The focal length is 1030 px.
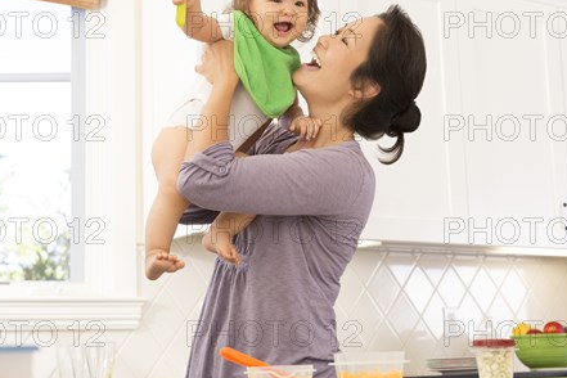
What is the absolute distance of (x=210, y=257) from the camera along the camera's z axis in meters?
3.45

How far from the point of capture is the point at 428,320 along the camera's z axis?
13.0ft

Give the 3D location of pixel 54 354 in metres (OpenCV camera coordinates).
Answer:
(-0.64, 0.46, 2.91)

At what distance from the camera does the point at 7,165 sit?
3.41 metres

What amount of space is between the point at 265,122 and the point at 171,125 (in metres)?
0.18

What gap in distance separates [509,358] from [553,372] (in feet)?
7.57

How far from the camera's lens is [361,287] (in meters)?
3.78

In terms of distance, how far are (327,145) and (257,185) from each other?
0.89ft

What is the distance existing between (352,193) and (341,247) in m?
0.12

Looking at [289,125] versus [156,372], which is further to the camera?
[156,372]

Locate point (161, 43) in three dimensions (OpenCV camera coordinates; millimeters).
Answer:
(-402, -480, 3396)

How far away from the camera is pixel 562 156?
3952 millimetres

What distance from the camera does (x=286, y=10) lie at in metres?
1.94

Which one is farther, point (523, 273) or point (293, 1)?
point (523, 273)

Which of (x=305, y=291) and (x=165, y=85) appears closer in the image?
(x=305, y=291)

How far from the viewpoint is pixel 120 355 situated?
329 centimetres

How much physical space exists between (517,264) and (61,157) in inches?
76.1

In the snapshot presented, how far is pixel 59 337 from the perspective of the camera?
322cm

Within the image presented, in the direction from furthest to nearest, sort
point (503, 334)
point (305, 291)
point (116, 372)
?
point (503, 334) > point (116, 372) > point (305, 291)

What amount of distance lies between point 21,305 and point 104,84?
808 millimetres

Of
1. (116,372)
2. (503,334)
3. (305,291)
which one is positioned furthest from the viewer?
(503,334)

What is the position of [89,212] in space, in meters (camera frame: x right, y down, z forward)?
(-0.65, 0.08, 3.45)

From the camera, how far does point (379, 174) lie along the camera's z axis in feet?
11.3
